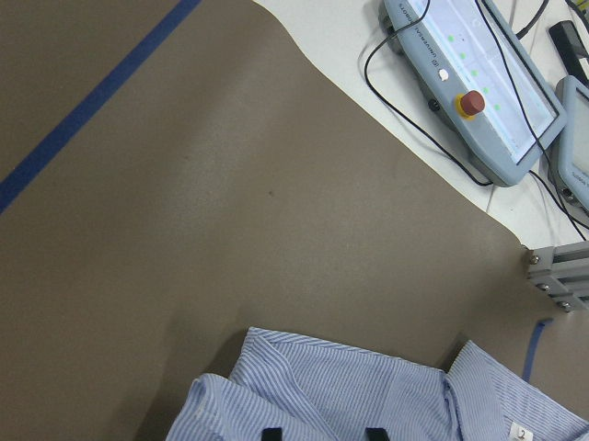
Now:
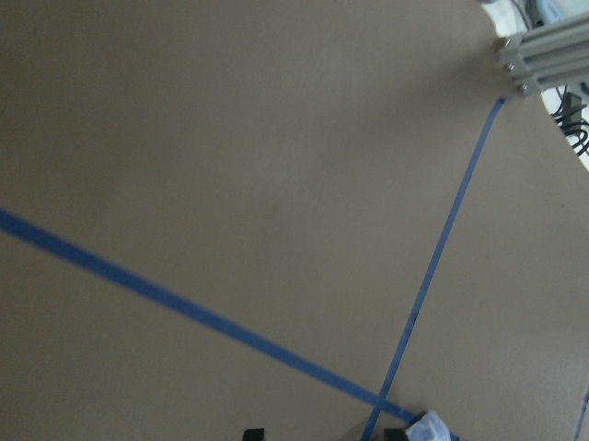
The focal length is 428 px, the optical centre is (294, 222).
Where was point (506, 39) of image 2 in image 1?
[534, 255]
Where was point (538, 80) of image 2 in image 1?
[580, 298]
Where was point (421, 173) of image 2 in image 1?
out of view
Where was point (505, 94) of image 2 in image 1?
[545, 314]
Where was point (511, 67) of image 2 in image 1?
[545, 287]
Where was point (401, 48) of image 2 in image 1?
[412, 298]
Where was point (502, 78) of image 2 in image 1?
[537, 296]
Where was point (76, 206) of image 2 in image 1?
out of view
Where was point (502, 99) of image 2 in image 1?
[542, 323]
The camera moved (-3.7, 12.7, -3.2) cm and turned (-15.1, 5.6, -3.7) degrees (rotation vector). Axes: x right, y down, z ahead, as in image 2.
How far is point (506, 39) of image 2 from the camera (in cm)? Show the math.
In image 1: (534, 255)
Lens distortion: small
Corrected for the turn = (534, 255) rotated by (15.1, -5.6, 3.7) degrees = (485, 156)
Disparity in y = 156 − 39 = 117 px
Pixels from centre = 156 − 222 = -66 px
Depth = (focal length × move down − pixels from centre × move ahead) ÷ disparity = (428 × 12.7 − (-66) × (-3.2)) ÷ 117 = (5435.6 − 211.2) ÷ 117 = 5224.4 ÷ 117 = 44.7 cm
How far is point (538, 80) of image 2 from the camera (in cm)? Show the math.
In image 1: (580, 298)
Lens distortion: small
Corrected for the turn = (580, 298) rotated by (15.1, -5.6, 3.7) degrees = (518, 199)
Disparity in y = 199 − 80 = 119 px
Pixels from centre = 199 − 222 = -23 px
Depth = (focal length × move down − pixels from centre × move ahead) ÷ disparity = (428 × 12.7 − (-23) × (-3.2)) ÷ 119 = (5435.6 − 73.6) ÷ 119 = 5362 ÷ 119 = 45.1 cm
